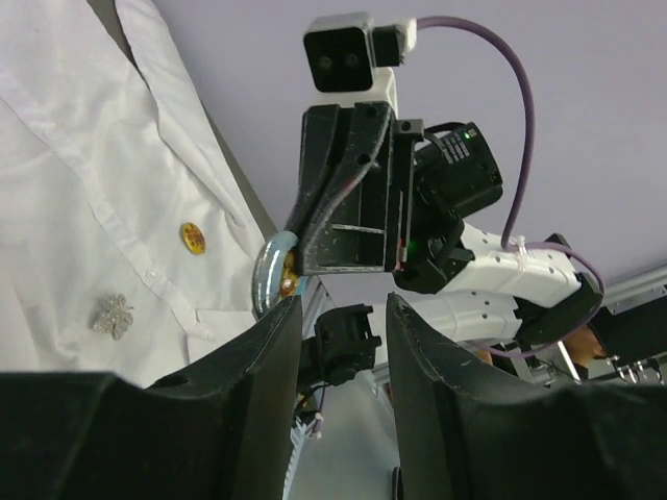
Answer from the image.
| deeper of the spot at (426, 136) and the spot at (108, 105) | spot at (108, 105) |
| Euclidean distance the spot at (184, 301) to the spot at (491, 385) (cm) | 43.2 |
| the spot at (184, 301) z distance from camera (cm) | 45.3 |
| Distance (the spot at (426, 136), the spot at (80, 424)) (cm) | 31.4 |
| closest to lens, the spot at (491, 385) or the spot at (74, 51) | spot at (491, 385) |
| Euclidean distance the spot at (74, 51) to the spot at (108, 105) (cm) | 6.7 |
